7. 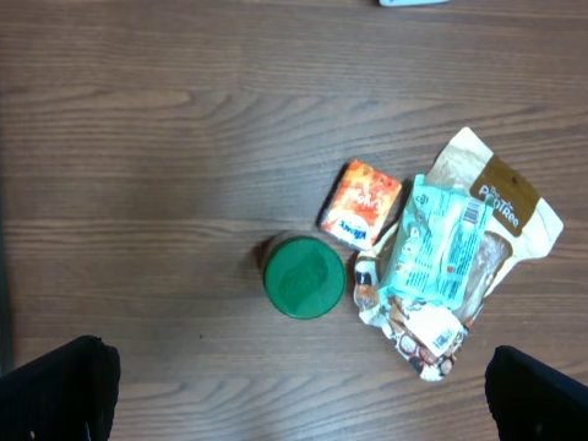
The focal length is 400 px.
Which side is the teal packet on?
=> right
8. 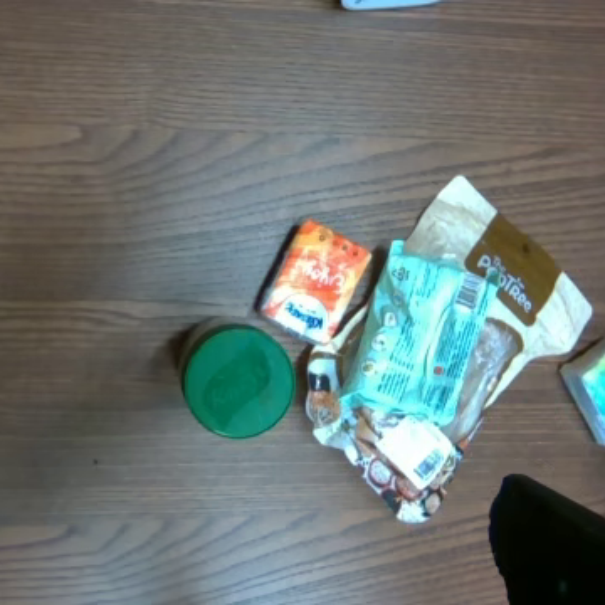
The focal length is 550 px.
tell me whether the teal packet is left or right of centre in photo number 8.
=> right
